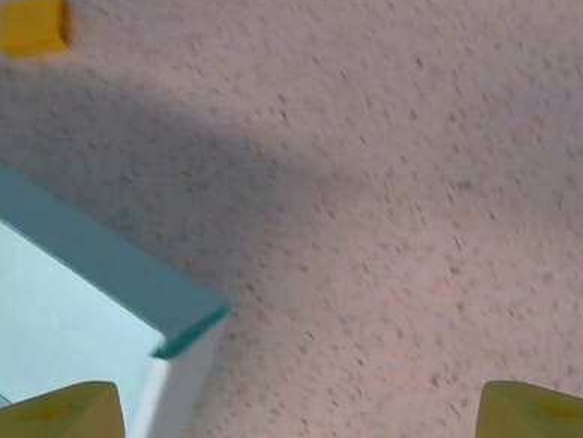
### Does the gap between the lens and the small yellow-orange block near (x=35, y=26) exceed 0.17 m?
Yes.

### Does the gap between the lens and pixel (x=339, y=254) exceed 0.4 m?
No.

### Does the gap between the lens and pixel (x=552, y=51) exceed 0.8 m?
No.

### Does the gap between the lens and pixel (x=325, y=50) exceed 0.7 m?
No.

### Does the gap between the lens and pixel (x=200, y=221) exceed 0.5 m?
No.

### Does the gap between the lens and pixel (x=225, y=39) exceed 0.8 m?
No.

